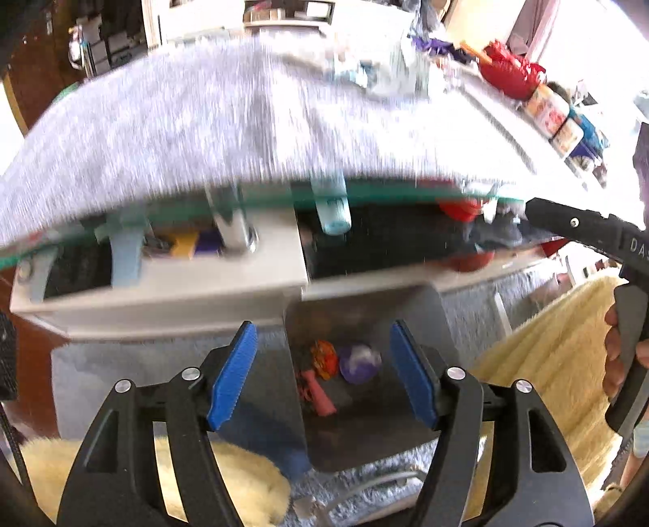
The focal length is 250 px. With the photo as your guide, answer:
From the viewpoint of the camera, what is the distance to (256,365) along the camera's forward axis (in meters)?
0.43

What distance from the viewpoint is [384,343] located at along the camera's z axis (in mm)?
256

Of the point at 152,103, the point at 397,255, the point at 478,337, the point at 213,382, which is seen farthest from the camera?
the point at 478,337

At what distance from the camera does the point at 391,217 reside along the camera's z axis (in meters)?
0.36

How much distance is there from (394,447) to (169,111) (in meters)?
0.39

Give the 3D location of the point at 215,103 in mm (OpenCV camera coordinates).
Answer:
(-92, -133, 165)

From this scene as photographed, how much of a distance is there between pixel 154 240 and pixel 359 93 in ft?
0.95

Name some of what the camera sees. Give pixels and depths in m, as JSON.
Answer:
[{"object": "orange wrapper", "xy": [325, 359], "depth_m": 0.240}, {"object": "purple wad", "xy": [359, 363], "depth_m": 0.243}, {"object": "pink scrap", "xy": [316, 395], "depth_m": 0.222}, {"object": "dark grey trash bin", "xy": [410, 430], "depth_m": 0.212}]

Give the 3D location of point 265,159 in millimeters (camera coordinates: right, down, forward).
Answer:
(-35, -59, 136)

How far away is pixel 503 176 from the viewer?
17.7 centimetres

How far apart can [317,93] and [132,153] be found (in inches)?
6.41

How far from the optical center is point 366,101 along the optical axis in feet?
0.63

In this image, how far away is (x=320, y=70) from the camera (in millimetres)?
220

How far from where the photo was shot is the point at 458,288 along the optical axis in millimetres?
542

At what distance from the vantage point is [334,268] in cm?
30.7

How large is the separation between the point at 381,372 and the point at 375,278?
0.13 metres

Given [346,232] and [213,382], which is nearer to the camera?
[213,382]

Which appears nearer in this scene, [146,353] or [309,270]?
[309,270]
